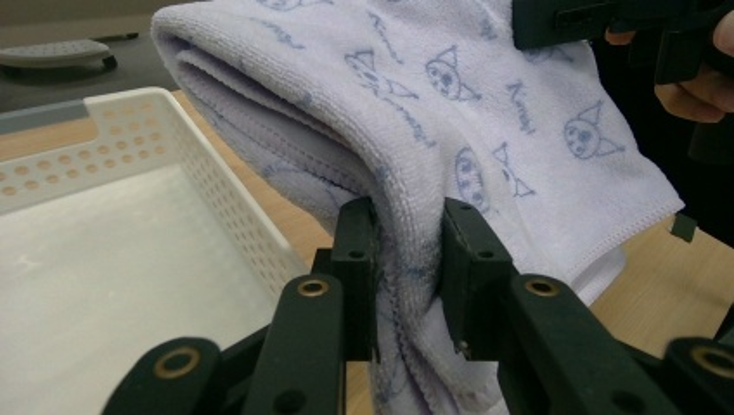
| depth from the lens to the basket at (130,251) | 12 inches. |
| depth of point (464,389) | 3 inches. |
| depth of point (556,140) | 7 inches. |
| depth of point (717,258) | 16 inches. |
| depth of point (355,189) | 4 inches. |
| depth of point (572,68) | 7 inches. |
